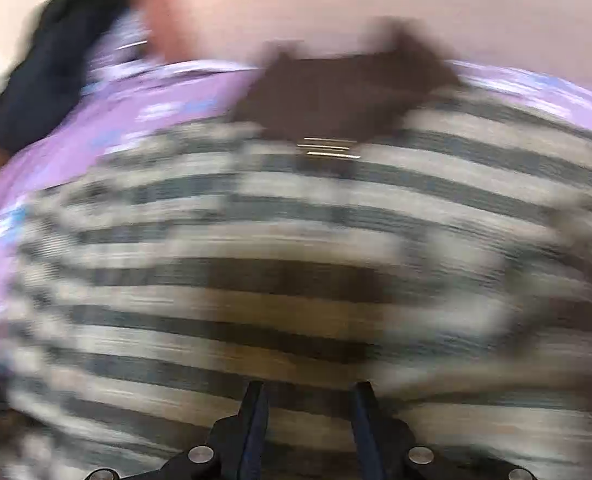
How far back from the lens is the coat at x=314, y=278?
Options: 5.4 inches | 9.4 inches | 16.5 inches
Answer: 5.4 inches
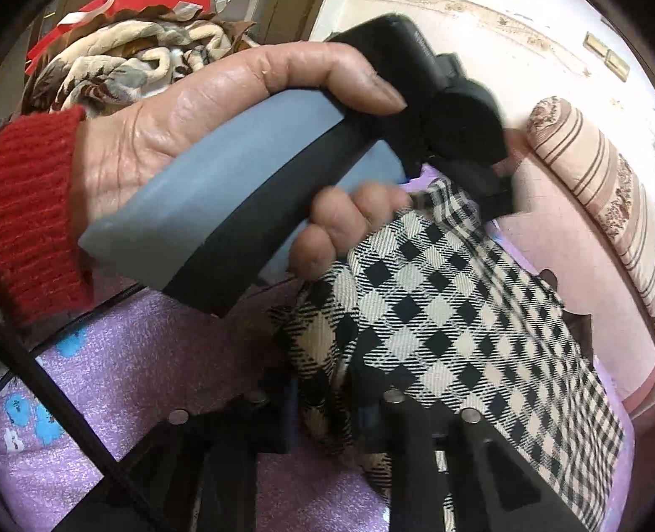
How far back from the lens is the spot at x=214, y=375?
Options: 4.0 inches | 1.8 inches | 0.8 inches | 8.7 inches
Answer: 4.0 inches
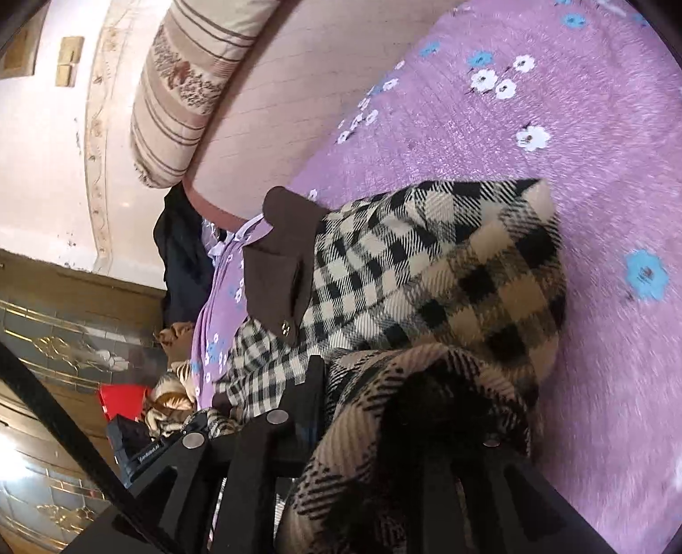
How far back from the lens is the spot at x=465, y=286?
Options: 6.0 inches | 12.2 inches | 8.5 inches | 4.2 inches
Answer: 4.2 inches
